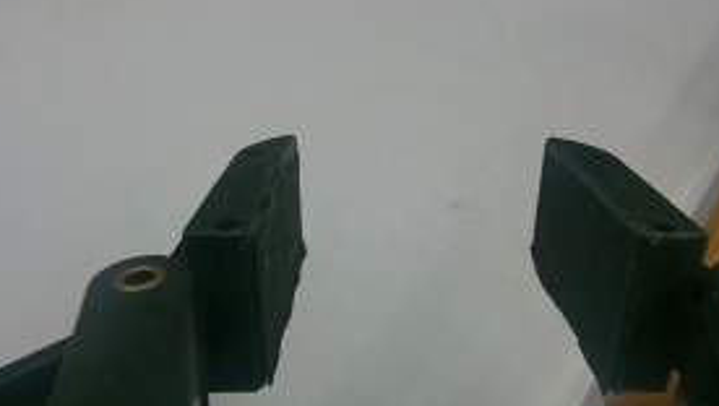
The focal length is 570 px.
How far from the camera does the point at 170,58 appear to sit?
0.986ft

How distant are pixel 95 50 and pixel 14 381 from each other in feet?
0.90

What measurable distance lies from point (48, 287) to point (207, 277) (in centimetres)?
14.0

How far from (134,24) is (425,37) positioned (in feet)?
0.55

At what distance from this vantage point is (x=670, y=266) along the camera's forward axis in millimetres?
75

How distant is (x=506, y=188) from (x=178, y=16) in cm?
22.1

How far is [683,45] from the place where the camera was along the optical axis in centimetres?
33.1

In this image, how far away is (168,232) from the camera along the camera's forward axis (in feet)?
0.69

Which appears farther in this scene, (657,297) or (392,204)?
(392,204)

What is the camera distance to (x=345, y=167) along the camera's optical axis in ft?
0.78

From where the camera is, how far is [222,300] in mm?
79

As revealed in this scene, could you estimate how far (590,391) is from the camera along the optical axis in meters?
0.17

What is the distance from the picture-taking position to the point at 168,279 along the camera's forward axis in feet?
0.24

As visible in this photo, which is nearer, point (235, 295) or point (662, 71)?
point (235, 295)

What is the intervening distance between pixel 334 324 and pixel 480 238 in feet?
0.22

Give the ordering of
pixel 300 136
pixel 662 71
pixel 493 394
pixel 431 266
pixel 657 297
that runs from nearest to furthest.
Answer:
pixel 657 297 < pixel 493 394 < pixel 431 266 < pixel 300 136 < pixel 662 71

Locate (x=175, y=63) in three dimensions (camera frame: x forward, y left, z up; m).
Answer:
(0.296, 0.094, 0.072)

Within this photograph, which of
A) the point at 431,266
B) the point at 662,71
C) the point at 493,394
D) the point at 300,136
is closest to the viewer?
the point at 493,394

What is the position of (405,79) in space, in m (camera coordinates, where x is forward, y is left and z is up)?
(0.292, -0.024, 0.064)

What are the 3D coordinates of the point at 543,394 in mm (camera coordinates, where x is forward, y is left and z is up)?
(166, -55, -57)

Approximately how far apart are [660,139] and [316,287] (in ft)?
0.60

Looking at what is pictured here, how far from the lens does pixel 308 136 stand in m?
0.25
